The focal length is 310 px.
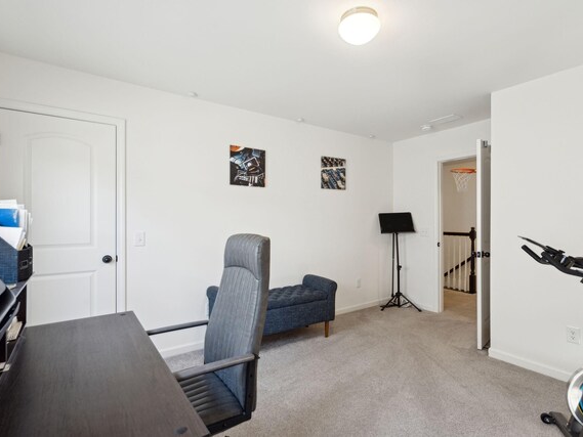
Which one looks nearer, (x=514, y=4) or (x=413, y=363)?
(x=514, y=4)

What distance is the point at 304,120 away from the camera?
3705 mm

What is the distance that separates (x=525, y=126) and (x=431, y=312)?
2599mm

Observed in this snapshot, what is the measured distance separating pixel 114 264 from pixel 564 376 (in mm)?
3742

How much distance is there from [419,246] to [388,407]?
2753mm

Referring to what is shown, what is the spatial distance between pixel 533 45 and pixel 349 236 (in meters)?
2.78

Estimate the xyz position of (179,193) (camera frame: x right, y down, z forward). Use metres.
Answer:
(-1.05, -0.23, 3.00)

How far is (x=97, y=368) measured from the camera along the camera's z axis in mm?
1144

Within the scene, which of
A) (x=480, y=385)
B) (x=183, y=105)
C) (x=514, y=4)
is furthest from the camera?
(x=183, y=105)

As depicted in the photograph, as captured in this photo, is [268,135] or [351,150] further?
[351,150]

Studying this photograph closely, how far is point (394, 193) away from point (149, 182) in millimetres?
3422

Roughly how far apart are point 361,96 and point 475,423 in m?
2.71

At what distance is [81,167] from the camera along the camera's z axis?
2.57 meters

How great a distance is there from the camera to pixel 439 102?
3.06m

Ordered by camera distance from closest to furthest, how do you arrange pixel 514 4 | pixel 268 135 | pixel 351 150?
pixel 514 4
pixel 268 135
pixel 351 150

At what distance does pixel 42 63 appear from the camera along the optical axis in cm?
244

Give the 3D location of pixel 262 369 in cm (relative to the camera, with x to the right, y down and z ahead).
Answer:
(-24, 129, 266)

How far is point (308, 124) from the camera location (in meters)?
3.85

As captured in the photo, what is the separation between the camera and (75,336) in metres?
1.46

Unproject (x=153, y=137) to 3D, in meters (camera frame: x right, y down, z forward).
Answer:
(-1.25, -0.73, 2.87)

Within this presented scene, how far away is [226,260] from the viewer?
5.78 feet

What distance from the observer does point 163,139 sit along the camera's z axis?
2920 millimetres
